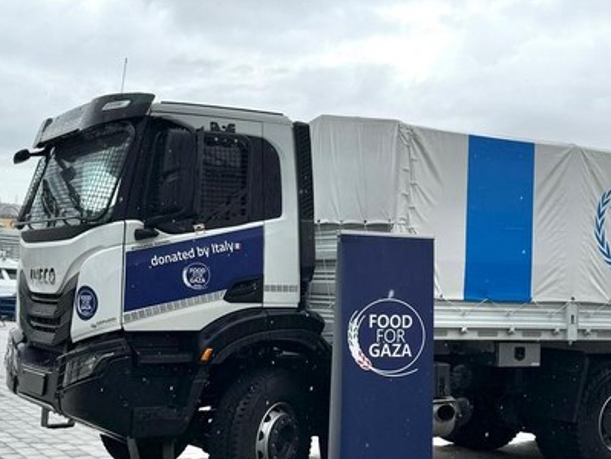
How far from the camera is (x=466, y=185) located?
792 centimetres

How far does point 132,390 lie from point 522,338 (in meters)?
3.47

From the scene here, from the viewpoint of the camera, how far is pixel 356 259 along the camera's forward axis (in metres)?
7.08

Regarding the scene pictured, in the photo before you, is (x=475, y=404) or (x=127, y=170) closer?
(x=127, y=170)

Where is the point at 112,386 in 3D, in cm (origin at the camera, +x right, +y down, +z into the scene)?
(-139, 113, 673)

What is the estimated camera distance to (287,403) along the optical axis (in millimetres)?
7332

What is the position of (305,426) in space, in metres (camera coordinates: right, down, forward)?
(0.00, 1.57, 7.43)

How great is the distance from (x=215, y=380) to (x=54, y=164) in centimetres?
229

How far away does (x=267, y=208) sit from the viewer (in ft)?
24.3

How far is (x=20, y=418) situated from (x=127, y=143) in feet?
19.6

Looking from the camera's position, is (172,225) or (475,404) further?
(475,404)

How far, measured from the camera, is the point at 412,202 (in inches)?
299

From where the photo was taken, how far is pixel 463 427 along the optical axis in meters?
10.7

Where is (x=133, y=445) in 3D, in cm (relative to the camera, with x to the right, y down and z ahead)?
(-129, 163, 701)

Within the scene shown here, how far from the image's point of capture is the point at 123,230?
22.7 ft

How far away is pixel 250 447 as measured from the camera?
23.1 feet

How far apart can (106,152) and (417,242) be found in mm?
2513

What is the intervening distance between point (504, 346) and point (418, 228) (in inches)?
60.6

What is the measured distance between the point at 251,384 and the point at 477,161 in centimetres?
272

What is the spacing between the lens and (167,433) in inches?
271
